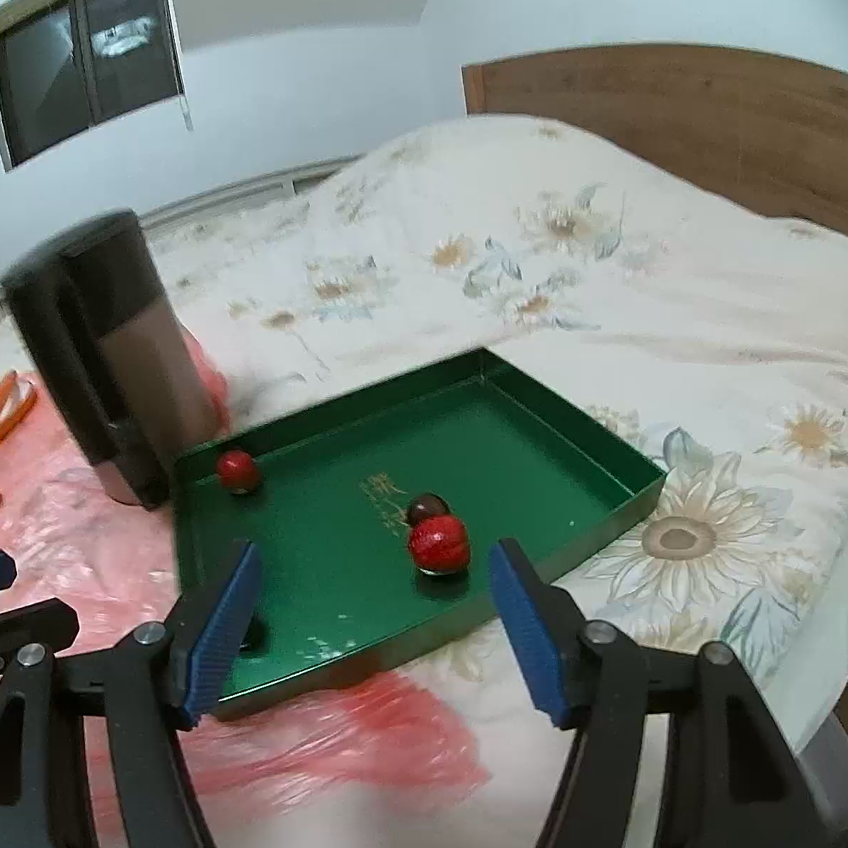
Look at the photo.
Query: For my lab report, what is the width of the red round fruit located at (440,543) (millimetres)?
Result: 33
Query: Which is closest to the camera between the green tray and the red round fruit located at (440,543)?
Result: red round fruit
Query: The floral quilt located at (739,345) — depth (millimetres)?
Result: 332
